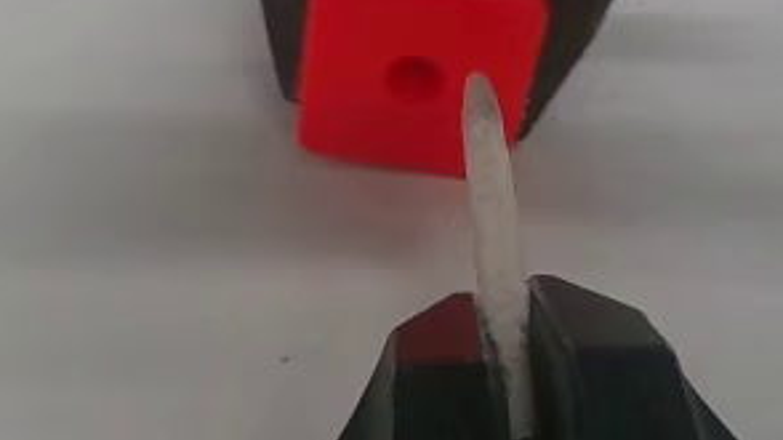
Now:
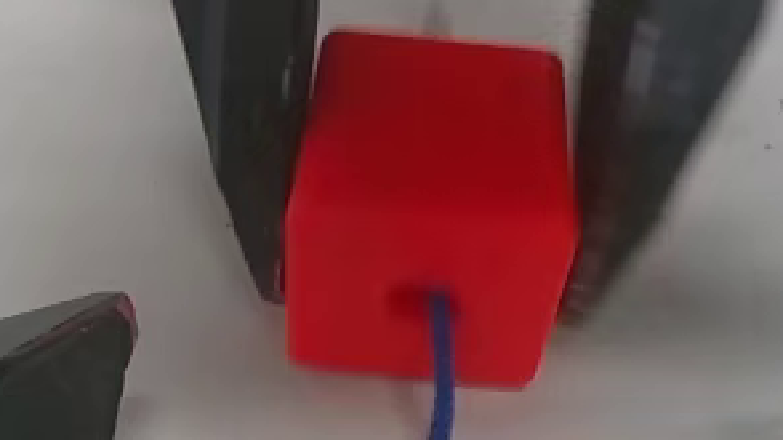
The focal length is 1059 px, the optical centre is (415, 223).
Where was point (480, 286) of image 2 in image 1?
moved
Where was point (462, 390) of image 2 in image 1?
moved
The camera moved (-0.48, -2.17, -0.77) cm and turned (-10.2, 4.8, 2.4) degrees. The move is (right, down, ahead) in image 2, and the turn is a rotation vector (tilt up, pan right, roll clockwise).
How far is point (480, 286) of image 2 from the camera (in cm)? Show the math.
Match in image 1: it moved, so can't triangulate
Depth ≈ 10.5 cm
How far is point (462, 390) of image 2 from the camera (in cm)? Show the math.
Match in image 1: it moved, so can't triangulate
Depth ≈ 11.7 cm
